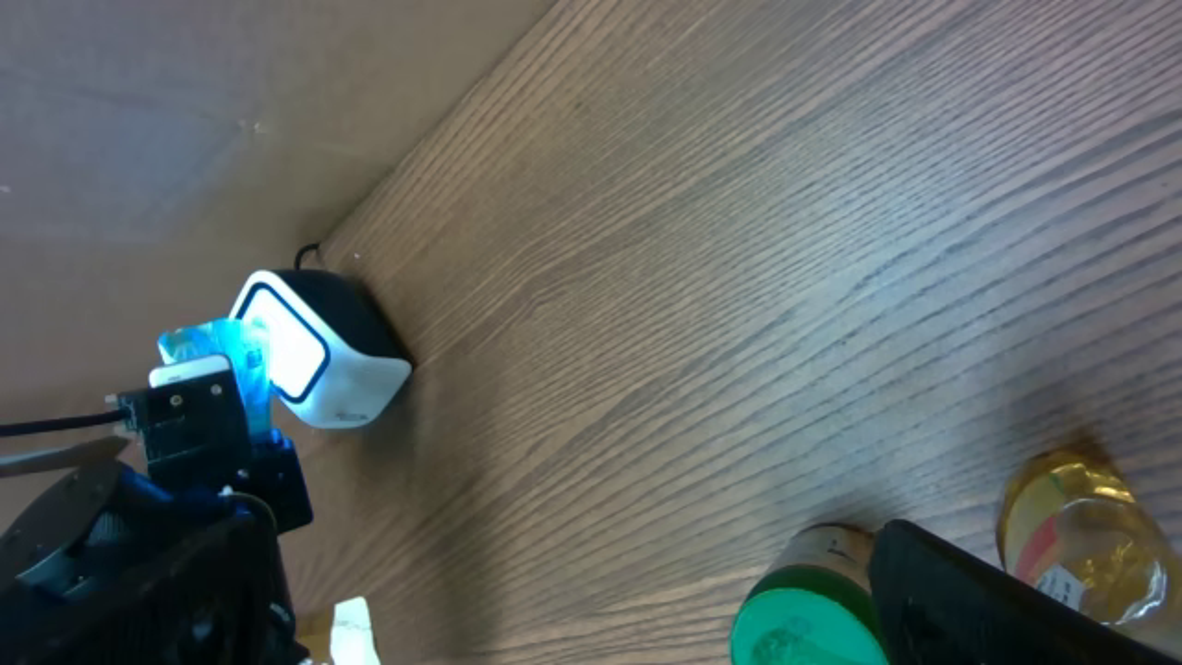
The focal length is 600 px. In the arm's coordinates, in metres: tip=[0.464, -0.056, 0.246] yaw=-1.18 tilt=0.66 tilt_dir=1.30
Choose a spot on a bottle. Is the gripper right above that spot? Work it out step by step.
Bottle: at (1085, 551)
Going straight down, the gripper lands at: (844, 383)
Offset right in the image ~ 0.087 m
Offset up in the image ~ -0.042 m
Image right, in the arm's axes = (cos(yaw), sin(yaw)) = (cos(-1.18), sin(-1.18)) = (0.381, -0.925)
Image up, in the arm's axes = (-sin(yaw), cos(yaw)) = (0.925, 0.381)
Move = offset right * image right + offset up * image up = 0.087 * (0.381, -0.925) + (-0.042) * (0.925, 0.381) = (-0.006, -0.096) m
Goal = tip + move = (0.464, -0.056) + (-0.006, -0.096) = (0.458, -0.152) m
Distance to move = sqrt((-0.006)**2 + (-0.096)**2) = 0.096 m
Lined up (within 0.02 m)? 0.096 >= 0.02, so no
